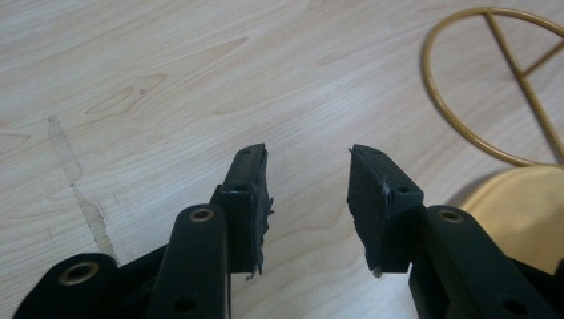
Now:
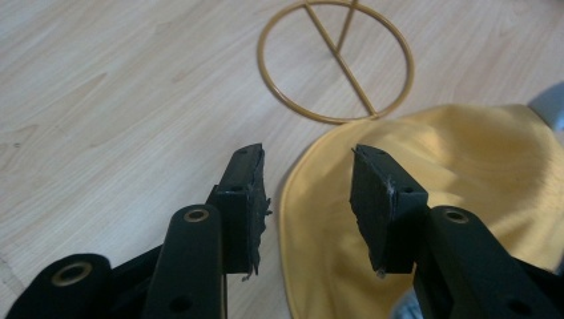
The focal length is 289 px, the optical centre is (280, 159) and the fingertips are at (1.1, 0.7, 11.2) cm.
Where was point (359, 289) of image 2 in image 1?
out of view
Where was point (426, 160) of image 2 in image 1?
out of view
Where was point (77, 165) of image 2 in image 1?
[198, 130]
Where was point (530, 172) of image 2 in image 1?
out of view
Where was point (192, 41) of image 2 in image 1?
[347, 25]
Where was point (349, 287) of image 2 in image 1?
out of view
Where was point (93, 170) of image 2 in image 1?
[213, 140]
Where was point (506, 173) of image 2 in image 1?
out of view
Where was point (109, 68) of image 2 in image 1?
[252, 33]
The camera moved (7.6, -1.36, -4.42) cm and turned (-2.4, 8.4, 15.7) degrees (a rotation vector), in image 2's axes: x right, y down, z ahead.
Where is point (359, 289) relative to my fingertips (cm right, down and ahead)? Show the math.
Match in image 1: out of view, so can't triangulate
Depth by eye ≈ 15.4 cm
Right of the camera = (x - centre x) * depth / focal length = (359 - 280) * 15.4 / 289 = 4.2 cm
Down from the camera = (y - centre y) * depth / focal length = (289 - 159) * 15.4 / 289 = 6.9 cm
Offset = (right, down, depth) - fingertips = (4.2, 6.9, 15.4) - (1.1, 0.7, 11.2) = (3.1, 6.2, 4.2) cm
Is that point where the fingertips would close? no
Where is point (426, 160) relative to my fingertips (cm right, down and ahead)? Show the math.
Match in image 1: out of view, so can't triangulate
Depth by eye ≈ 16.8 cm
Right of the camera = (x - centre x) * depth / focal length = (426 - 280) * 16.8 / 289 = 8.5 cm
Down from the camera = (y - centre y) * depth / focal length = (160 - 159) * 16.8 / 289 = 0.1 cm
Offset = (right, down, depth) - fingertips = (8.5, 0.1, 16.8) - (1.1, 0.7, 11.2) = (7.4, -0.6, 5.6) cm
Is that point where the fingertips would close? no
